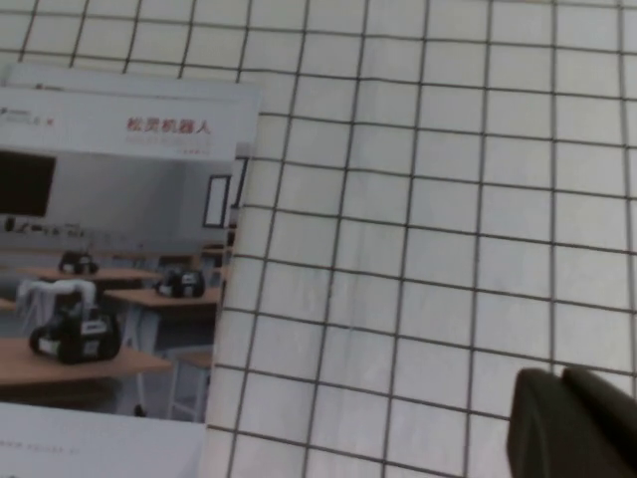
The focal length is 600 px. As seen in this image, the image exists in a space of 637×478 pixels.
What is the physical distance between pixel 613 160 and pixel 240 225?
0.886 ft

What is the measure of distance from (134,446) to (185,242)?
0.14 metres

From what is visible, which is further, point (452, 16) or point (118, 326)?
point (452, 16)

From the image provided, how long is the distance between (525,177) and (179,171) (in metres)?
0.25

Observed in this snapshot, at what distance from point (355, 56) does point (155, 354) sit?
0.905 feet

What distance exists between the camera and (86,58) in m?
0.51

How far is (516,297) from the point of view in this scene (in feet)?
1.32

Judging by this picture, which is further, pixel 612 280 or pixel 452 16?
pixel 452 16

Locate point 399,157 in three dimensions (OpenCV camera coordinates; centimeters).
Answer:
(6.2, -7.0, 45.0)

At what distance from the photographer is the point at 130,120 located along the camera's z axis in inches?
18.83

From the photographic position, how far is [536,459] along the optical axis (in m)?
0.10

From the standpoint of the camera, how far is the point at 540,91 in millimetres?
458

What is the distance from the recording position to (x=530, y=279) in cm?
40.6

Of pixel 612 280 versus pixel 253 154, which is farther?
pixel 253 154

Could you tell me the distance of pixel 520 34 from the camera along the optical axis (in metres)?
0.48

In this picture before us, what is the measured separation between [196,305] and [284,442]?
110 mm

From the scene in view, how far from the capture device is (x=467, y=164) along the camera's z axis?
44.2 centimetres

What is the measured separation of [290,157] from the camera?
18.07 inches

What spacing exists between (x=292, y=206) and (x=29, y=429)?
0.758 ft

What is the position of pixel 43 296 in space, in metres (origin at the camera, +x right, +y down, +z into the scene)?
(-0.190, 0.031, 0.424)

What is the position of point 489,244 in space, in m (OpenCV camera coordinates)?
(0.119, -0.005, 0.418)
